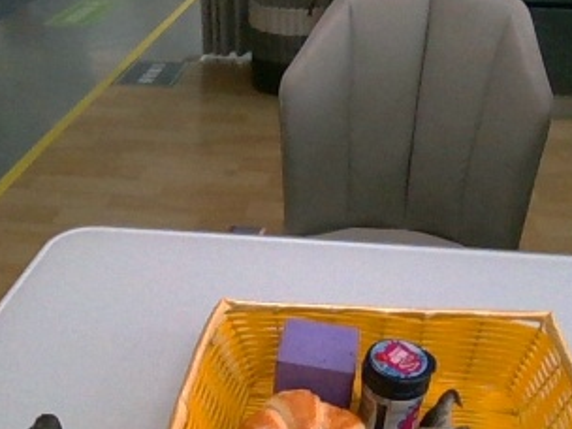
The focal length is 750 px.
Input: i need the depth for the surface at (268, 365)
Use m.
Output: 0.613 m
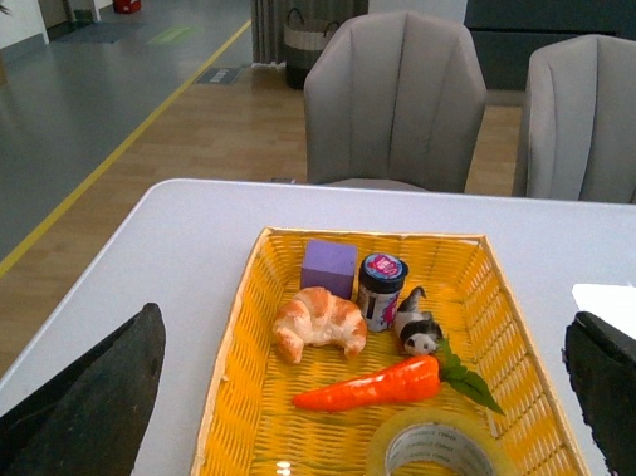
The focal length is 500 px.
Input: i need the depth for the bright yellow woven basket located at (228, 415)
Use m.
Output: 0.413 m
